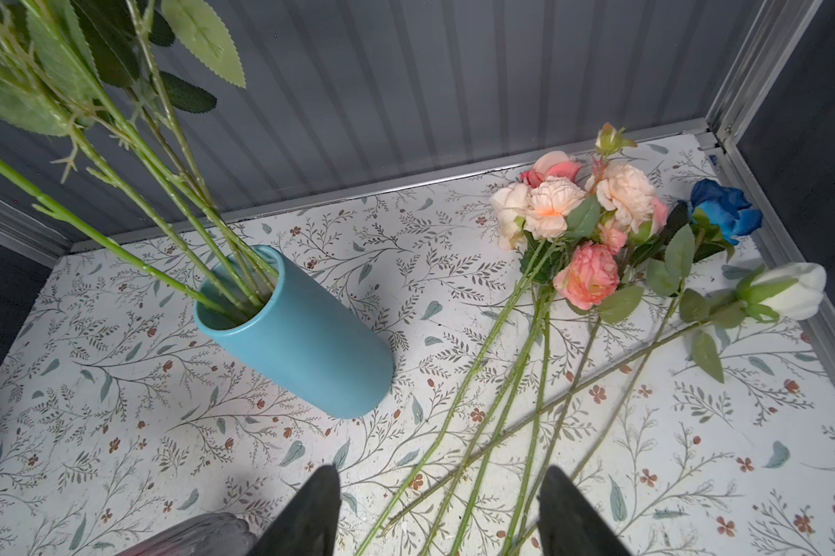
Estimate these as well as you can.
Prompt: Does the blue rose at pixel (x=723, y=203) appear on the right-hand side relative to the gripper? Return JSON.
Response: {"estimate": true}

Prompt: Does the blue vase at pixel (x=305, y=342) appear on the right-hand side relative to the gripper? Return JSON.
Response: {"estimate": false}

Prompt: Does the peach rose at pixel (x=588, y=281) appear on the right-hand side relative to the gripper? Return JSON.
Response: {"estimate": true}

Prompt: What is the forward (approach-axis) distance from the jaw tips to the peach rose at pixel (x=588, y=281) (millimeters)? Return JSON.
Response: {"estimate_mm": 273}

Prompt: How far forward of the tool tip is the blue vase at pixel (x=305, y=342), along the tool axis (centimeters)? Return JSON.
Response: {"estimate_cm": 16.0}

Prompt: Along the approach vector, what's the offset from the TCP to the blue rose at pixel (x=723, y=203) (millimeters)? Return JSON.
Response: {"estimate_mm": 310}

